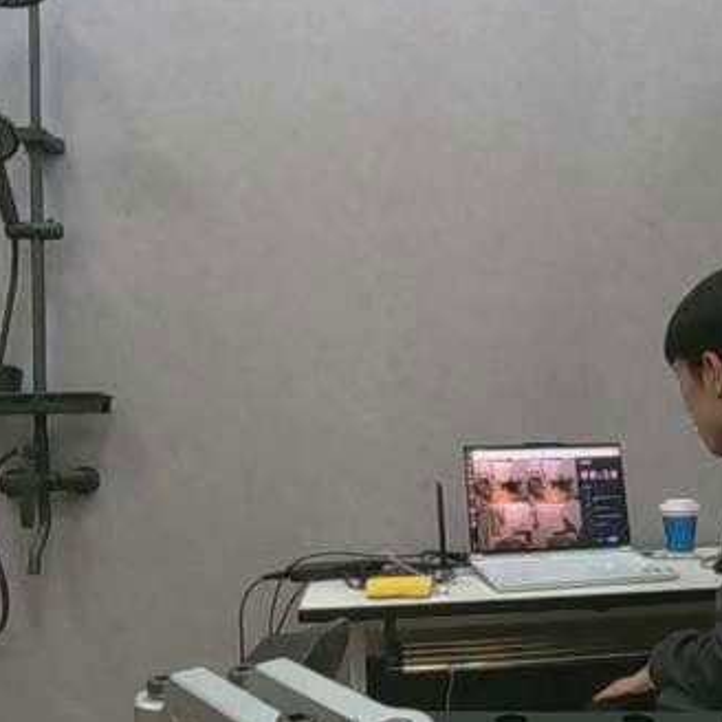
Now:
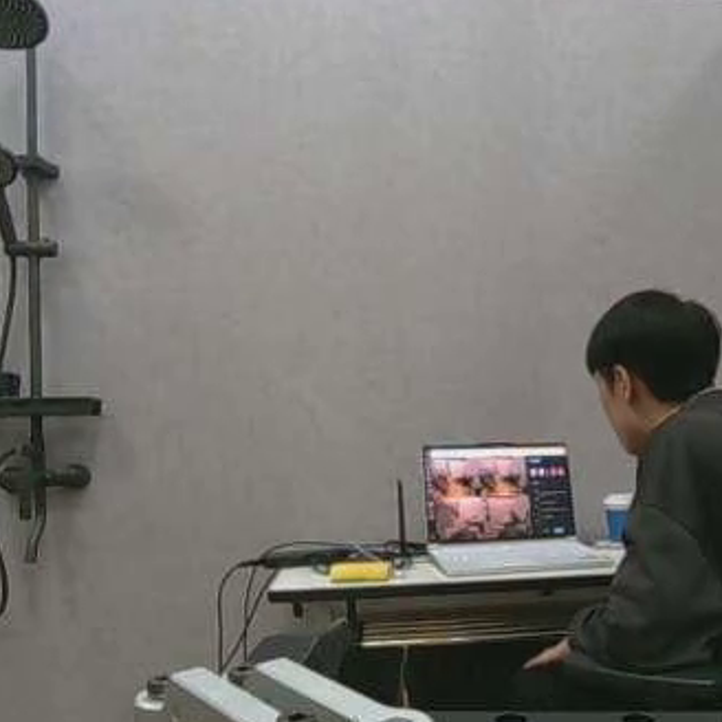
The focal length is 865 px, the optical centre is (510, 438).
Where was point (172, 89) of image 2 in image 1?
[188, 56]
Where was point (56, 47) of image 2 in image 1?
[60, 9]
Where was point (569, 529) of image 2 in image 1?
[623, 537]
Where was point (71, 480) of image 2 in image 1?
[78, 485]
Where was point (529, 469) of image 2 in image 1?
[580, 472]
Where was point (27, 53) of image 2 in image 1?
[29, 14]
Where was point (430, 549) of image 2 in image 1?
[473, 560]
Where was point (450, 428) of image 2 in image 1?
[492, 426]
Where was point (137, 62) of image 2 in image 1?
[150, 27]
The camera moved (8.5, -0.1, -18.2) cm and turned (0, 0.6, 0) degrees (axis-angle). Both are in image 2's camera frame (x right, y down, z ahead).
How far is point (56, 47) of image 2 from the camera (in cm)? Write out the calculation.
In image 1: (60, 9)
Lens distortion: small
Without the rotation = (60, 9) rotated by (0, -0.6, 0) degrees = (48, 7)
Shift in y = 7 - 47 = -40 px
Pixels from centre = 7 - 438 = -431 px
Depth = (focal length · move down - pixels from centre · move ahead) / shift = (865 · (-0.1) - (-431) · (-18.2)) / (-40) = (-86.5 - 7844.2) / (-40) = -7930.7 / (-40) = 198.3 cm
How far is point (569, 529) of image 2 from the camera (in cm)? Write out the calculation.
In image 1: (623, 537)
Lens distortion: small
Without the rotation = (623, 537) rotated by (0, -0.6, 0) degrees = (614, 537)
Shift in x = 614 - 569 = 45 px
Pixels from centre = 614 - 510 = 104 px
Depth = (focal length · move right - pixels from centre · move ahead) / shift = (865 · 8.5 - 104 · (-18.2)) / 45 = (7352.5 - (-1892.8)) / 45 = 9245.3 / 45 = 205.5 cm
